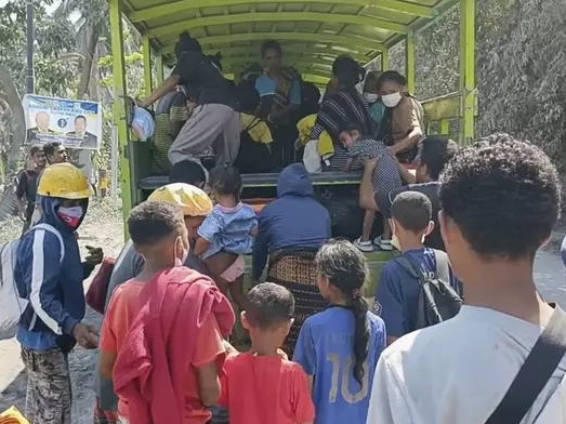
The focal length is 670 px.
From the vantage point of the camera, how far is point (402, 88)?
5262 millimetres

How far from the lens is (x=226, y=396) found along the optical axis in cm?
256

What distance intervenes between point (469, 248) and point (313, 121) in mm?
4417

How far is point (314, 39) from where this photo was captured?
7.25 m

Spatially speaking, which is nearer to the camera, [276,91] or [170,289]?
[170,289]

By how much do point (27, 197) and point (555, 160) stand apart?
11.3 m

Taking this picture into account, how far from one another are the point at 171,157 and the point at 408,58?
311cm

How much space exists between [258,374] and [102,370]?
575mm

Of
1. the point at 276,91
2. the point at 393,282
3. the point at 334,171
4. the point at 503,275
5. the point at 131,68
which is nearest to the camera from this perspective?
the point at 503,275

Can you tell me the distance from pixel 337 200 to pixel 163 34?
270 cm

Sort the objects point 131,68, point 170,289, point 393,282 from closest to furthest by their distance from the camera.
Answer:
point 170,289 < point 393,282 < point 131,68

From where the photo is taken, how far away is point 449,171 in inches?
52.6

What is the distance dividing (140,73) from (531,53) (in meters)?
13.3

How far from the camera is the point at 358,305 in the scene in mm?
2668

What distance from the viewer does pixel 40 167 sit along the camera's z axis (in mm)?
6683

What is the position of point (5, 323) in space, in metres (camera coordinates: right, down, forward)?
(-1.26, 0.51, 3.07)

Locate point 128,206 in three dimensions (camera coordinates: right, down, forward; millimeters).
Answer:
(-1090, -42, 4732)

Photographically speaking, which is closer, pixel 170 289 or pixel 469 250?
pixel 469 250

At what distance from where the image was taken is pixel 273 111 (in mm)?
6078

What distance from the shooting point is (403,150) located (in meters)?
5.14

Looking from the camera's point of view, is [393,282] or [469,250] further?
[393,282]

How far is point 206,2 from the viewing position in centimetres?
535

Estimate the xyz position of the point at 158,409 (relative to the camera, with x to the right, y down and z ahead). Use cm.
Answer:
(-40, 64, 218)
